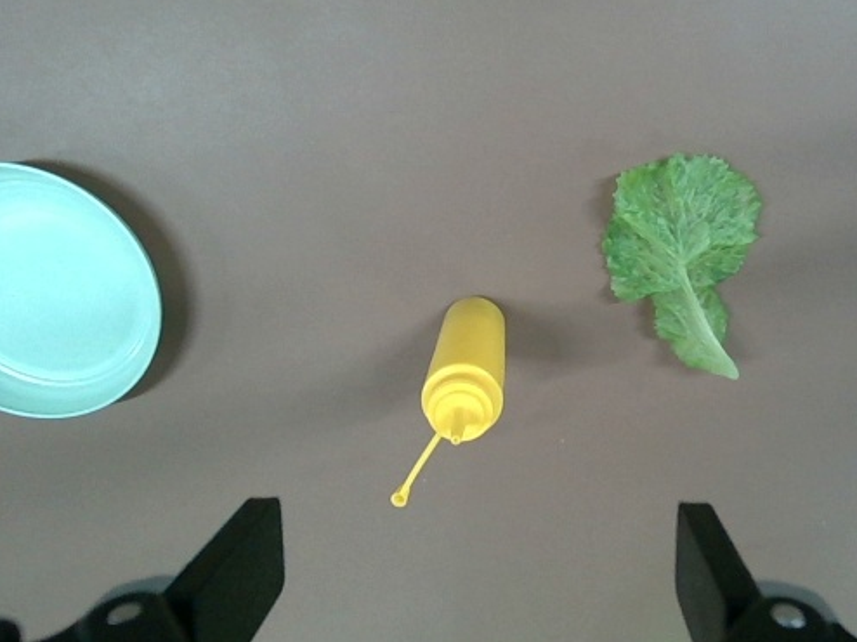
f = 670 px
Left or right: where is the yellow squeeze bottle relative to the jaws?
Left
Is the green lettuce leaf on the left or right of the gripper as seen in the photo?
Right
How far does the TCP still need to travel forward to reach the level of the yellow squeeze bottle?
Roughly 0.215 m
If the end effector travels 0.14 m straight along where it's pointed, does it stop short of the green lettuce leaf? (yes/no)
Yes
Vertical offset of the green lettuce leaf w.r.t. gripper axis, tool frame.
0.052 m up
